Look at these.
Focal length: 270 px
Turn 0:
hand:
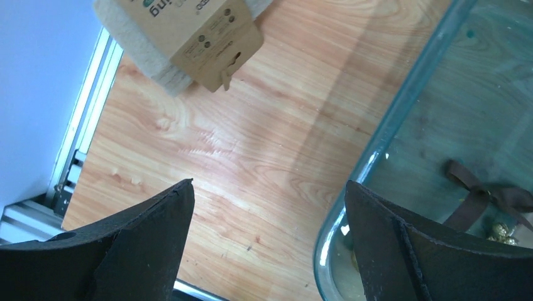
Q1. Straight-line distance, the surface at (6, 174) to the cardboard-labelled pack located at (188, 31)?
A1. About 0.265 meters.

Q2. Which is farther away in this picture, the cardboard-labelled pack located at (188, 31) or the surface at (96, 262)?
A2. The cardboard-labelled pack located at (188, 31).

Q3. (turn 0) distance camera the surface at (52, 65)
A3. About 0.280 meters.

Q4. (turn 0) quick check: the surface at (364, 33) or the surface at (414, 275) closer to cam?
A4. The surface at (414, 275).

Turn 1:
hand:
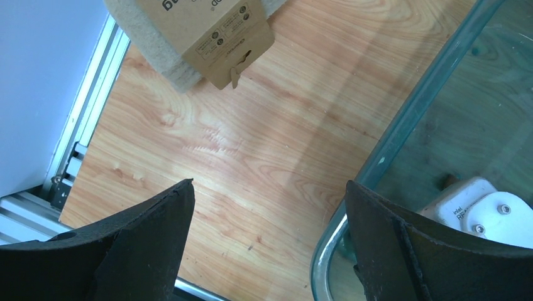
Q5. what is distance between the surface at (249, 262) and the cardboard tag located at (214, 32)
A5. About 0.249 meters.

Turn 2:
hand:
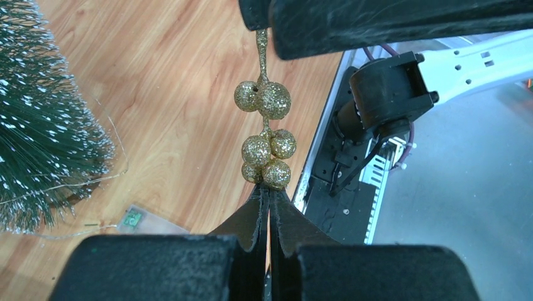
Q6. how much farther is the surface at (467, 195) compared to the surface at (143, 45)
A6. About 0.071 meters.

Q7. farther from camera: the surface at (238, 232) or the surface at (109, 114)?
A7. The surface at (109, 114).

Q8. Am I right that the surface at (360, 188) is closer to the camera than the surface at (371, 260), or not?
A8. No.

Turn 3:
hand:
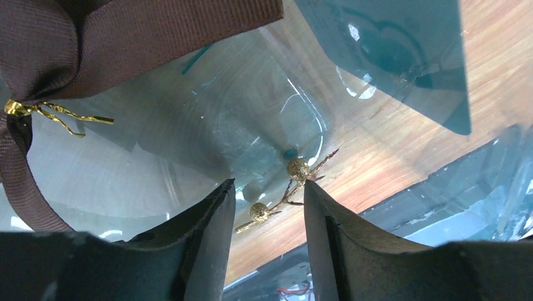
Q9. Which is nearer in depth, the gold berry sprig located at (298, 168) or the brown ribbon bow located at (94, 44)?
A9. The brown ribbon bow.

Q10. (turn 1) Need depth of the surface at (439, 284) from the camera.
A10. About 0.067 meters.

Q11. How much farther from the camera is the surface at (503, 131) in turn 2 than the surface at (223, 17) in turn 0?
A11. 0.292 meters.

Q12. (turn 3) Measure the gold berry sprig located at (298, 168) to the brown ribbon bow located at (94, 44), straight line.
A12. About 0.117 meters.

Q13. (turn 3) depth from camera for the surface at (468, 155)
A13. About 0.220 meters.

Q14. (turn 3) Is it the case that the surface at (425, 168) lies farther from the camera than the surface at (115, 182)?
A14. Yes.

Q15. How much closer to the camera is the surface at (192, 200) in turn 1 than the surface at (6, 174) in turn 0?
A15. 0.144 meters.

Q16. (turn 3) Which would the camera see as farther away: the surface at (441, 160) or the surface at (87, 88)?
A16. The surface at (441, 160).

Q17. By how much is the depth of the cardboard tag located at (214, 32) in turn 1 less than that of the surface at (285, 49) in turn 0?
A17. 0.076 meters.

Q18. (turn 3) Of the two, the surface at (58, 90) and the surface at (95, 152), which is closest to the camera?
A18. The surface at (58, 90).

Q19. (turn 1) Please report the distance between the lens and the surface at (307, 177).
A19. About 0.302 meters.

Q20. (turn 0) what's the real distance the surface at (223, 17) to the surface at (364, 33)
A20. About 0.149 meters.

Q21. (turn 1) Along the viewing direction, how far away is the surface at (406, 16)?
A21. About 0.273 meters.

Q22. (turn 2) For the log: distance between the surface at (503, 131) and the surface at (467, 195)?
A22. About 0.165 meters.

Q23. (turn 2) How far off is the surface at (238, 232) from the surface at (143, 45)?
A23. About 0.387 meters.

